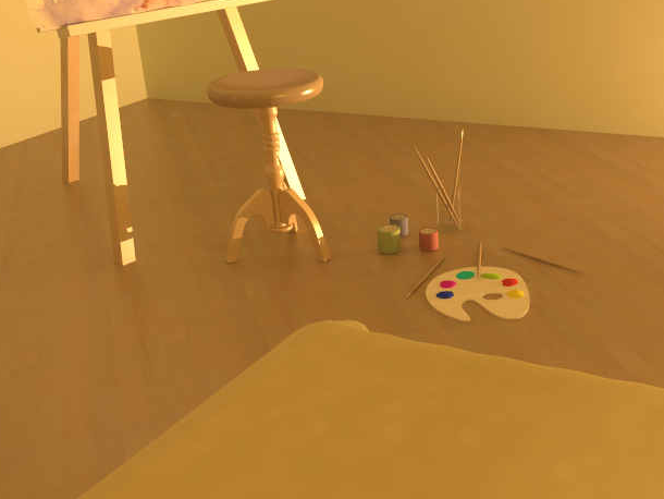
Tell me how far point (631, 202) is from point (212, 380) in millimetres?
1720

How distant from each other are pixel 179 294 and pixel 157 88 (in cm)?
277

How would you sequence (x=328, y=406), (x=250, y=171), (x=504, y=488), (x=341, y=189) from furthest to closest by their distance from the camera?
(x=250, y=171) > (x=341, y=189) > (x=328, y=406) > (x=504, y=488)

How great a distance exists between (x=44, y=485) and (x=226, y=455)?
2.88ft

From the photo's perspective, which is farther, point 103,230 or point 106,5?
point 103,230

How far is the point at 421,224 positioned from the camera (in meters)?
3.28

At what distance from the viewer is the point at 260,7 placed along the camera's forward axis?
4.87m

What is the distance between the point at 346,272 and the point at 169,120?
2.30 m

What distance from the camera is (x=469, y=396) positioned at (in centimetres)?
137

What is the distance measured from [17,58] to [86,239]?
168 cm

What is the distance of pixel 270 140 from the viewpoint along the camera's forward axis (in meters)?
3.00

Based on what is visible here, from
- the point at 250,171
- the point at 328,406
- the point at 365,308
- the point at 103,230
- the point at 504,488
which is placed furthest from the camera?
the point at 250,171

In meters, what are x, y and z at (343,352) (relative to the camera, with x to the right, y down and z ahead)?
(0.02, 0.16, 1.53)

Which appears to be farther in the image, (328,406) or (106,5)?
(106,5)

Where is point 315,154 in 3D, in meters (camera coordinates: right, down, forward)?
(-0.07, -0.41, 4.18)

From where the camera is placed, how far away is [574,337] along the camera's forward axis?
243 cm

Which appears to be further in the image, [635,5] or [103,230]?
[635,5]

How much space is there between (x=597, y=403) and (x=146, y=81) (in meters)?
4.48

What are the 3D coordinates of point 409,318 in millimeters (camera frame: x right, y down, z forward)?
(211, 188, 2604)

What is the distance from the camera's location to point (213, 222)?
3.45 metres

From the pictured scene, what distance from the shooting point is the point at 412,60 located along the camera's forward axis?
4.54 metres

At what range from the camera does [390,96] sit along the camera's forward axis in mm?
4662

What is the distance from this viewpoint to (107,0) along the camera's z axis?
3.00 m
